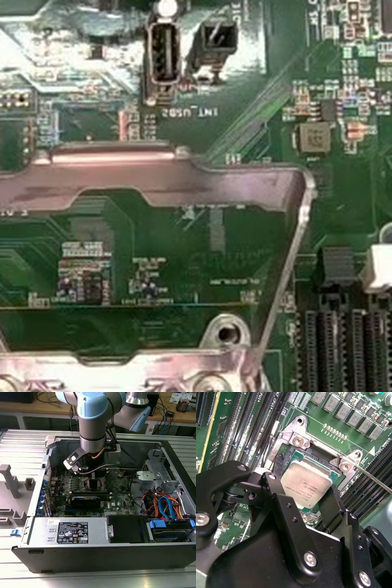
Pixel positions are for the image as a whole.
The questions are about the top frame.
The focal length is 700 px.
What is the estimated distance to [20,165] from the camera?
15.9 cm

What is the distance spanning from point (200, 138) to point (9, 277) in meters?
0.05

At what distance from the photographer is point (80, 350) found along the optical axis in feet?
0.51

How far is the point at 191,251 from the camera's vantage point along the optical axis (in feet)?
0.53

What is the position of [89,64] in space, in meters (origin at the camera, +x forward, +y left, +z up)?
(0.164, 0.025, 0.031)

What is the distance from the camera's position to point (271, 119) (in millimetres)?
169

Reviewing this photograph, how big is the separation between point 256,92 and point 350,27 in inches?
1.06

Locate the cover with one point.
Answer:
(108, 170)

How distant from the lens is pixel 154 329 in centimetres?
15.8

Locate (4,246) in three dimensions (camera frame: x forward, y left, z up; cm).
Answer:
(15.5, 4.4, -1.1)

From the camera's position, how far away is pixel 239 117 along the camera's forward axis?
0.17 metres

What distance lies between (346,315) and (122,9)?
0.283 ft

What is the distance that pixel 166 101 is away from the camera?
165mm

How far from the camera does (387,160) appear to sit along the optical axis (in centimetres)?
17.2
